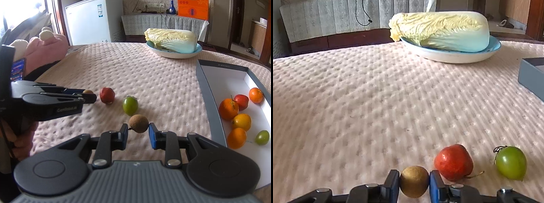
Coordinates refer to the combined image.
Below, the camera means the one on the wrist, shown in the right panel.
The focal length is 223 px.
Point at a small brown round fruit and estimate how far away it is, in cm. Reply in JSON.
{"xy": [414, 181], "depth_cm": 14.0}
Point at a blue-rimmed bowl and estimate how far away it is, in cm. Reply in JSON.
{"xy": [460, 56], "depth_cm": 36.0}
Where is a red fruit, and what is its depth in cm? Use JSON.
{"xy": [453, 162], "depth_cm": 17.5}
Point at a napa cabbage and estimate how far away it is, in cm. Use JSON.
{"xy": [440, 30], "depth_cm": 39.0}
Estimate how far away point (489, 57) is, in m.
0.423
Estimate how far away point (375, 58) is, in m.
0.406
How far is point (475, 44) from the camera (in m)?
0.400
